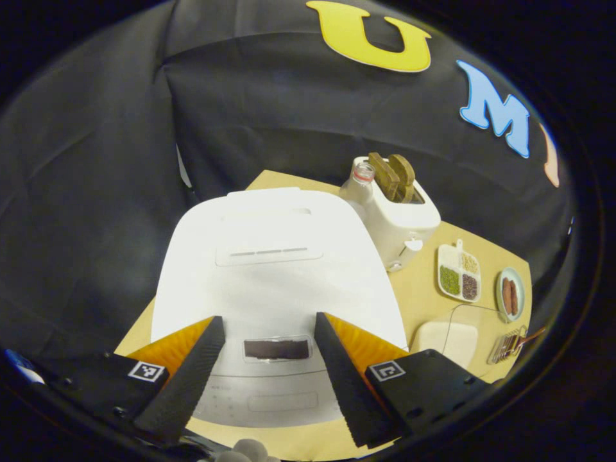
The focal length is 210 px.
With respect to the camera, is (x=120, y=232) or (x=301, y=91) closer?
(x=301, y=91)

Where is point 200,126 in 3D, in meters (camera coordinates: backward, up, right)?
(-0.473, 0.363, -0.302)

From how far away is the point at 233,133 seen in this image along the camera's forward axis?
0.491 meters

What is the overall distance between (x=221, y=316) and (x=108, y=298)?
0.695 metres

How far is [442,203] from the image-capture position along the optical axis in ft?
1.752

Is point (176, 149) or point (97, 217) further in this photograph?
point (176, 149)

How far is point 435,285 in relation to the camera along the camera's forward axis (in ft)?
1.369

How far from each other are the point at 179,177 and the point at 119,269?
1.444 ft

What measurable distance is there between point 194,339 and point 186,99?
0.659 m

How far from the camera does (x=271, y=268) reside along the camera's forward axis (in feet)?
0.606

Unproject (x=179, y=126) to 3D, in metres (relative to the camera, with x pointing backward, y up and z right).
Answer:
(-0.471, 0.383, -0.382)

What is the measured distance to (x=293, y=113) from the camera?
1.417 ft

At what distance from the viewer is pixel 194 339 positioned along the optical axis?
9.5 centimetres

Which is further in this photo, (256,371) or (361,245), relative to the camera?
(361,245)

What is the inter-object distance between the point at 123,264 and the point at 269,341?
2.202ft

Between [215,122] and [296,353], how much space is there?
0.620 m

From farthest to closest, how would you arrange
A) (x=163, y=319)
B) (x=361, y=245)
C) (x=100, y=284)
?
(x=100, y=284), (x=361, y=245), (x=163, y=319)

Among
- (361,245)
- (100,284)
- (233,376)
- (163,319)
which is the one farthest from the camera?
(100,284)

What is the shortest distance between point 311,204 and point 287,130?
1.127 feet

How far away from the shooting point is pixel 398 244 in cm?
31.4

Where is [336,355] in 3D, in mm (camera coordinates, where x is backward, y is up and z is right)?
(-95, -78, 20)

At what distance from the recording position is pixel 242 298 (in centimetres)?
16.0

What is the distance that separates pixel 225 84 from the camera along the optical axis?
374mm
